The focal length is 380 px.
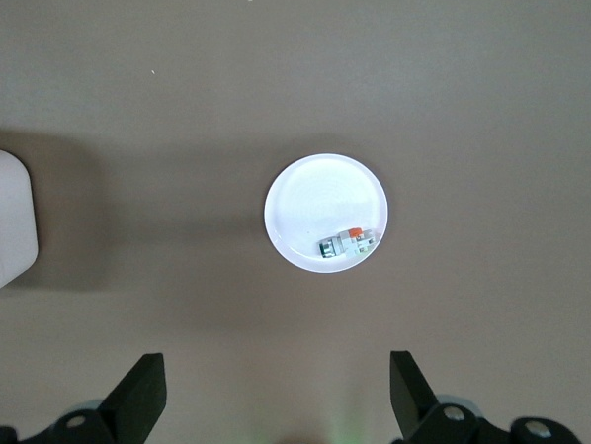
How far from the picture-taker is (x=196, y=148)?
569 millimetres

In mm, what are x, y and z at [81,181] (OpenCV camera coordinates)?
(-328, -62, 589)

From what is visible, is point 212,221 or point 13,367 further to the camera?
point 13,367

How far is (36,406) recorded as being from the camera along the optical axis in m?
0.708

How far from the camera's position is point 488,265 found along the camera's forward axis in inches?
23.72

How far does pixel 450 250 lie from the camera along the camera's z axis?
59.8 centimetres

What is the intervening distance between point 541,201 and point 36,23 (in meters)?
0.773

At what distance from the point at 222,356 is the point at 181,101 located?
16.70 inches

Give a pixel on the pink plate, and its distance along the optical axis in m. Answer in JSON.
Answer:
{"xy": [310, 200], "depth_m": 0.581}

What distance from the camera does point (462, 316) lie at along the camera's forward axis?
62.9 cm

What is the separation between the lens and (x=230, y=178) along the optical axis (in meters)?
0.580

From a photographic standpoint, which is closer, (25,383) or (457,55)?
(457,55)

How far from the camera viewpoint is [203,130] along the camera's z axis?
562 mm

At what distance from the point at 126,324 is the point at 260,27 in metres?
0.521

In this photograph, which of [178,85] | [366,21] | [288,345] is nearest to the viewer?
[366,21]

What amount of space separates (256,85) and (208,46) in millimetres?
84

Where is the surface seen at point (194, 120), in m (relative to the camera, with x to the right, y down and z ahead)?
(-0.147, -0.148, 0.558)

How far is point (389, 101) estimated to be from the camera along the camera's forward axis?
0.540 m
